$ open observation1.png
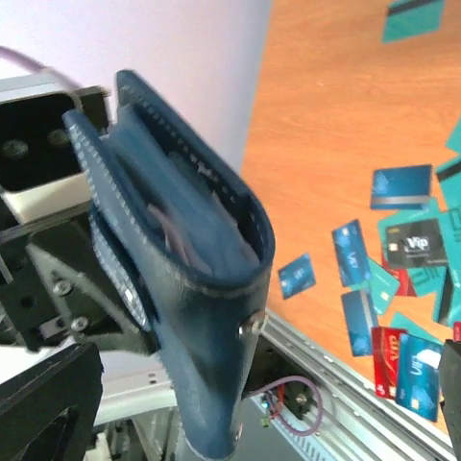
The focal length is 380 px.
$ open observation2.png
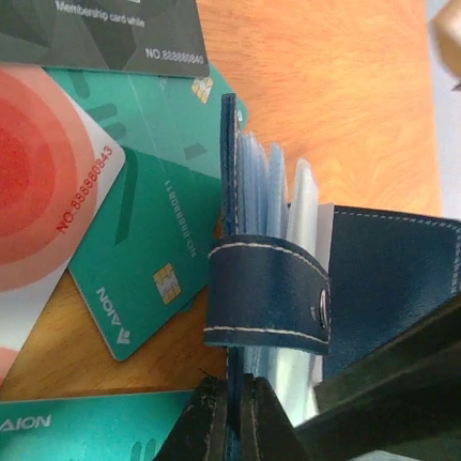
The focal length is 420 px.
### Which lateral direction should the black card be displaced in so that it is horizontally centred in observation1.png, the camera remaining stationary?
left

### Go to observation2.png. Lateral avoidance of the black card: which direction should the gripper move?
right

